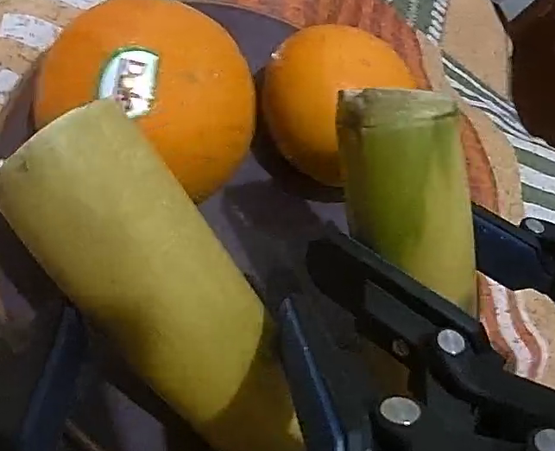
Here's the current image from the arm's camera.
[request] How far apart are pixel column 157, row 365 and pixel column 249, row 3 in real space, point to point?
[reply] Pixel column 157, row 365 and pixel column 249, row 3 are 189 mm apart.
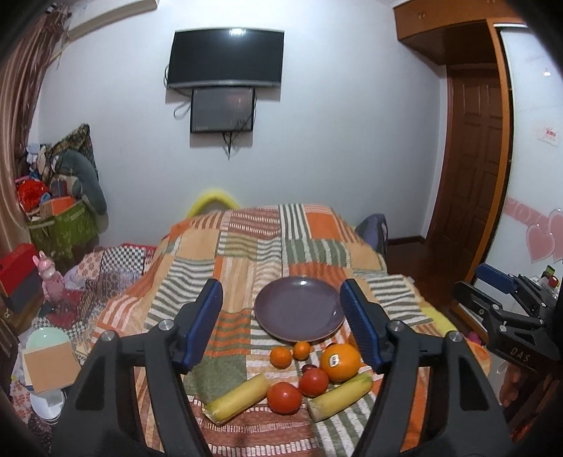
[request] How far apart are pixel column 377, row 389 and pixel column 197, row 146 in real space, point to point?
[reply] Pixel column 377, row 389 and pixel column 197, row 146 are 1453 mm apart.
